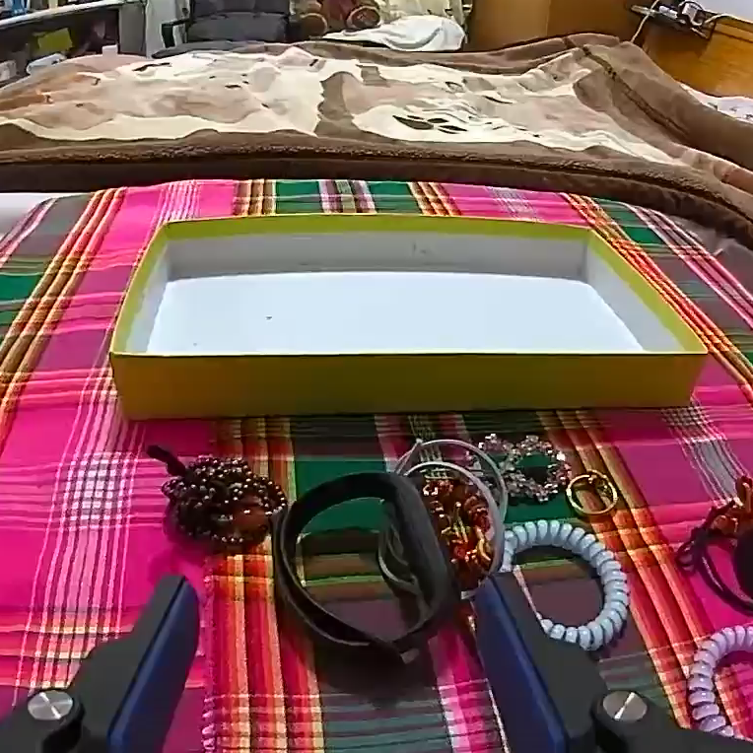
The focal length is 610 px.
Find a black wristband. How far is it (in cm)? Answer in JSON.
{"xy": [405, 506], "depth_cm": 19.1}
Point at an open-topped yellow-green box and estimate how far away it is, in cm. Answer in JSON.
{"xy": [269, 314], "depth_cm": 32.1}
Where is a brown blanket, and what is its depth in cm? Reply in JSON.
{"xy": [570, 113], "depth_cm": 117.9}
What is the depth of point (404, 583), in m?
0.198
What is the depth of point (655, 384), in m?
0.265
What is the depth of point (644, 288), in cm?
31.1
